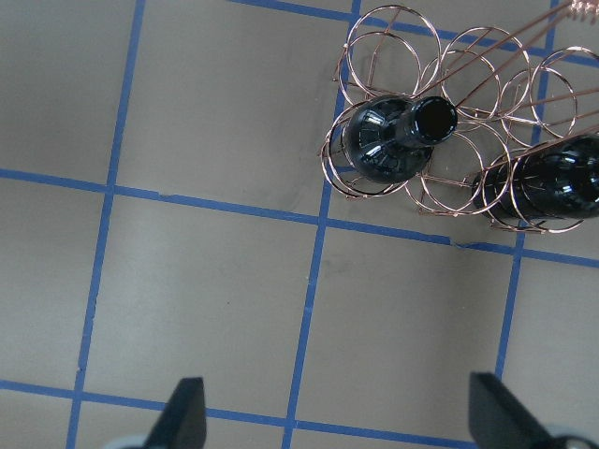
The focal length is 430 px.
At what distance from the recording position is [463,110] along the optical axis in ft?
1.68

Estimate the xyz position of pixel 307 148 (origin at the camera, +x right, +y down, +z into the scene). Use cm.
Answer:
(0.3, -8.6, 50.3)

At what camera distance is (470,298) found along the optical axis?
516 millimetres

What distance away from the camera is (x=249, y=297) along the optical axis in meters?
0.50

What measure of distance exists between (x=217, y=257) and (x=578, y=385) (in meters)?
0.46

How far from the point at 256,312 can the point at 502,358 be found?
0.982 ft

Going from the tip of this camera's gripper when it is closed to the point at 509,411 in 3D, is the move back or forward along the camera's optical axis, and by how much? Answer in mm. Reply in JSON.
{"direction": "back", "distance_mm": 41}

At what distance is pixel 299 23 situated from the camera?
50.0 centimetres

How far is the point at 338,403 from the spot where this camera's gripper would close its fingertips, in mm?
383

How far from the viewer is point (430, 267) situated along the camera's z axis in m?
0.51

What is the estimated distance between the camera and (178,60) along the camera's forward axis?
494 mm

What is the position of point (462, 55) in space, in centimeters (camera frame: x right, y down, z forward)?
(18.4, -19.4, 50.3)

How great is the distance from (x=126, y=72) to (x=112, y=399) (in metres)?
0.38

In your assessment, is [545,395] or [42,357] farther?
[545,395]

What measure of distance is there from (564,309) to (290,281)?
0.33 metres

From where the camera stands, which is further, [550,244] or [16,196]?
[550,244]

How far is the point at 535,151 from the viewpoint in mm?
388

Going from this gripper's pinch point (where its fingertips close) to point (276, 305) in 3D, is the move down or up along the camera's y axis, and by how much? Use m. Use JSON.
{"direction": "down", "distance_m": 0.037}

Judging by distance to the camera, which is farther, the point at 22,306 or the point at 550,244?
the point at 550,244

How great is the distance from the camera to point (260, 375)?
50.4 cm

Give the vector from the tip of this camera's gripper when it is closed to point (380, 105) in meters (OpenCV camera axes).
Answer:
(0.048, -0.151, 0.177)

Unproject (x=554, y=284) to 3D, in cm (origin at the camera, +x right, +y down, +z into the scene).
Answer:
(30.2, 7.6, 52.2)

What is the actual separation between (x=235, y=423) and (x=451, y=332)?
10.86 inches

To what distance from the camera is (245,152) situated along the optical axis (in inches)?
19.66

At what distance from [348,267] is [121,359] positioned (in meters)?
0.28
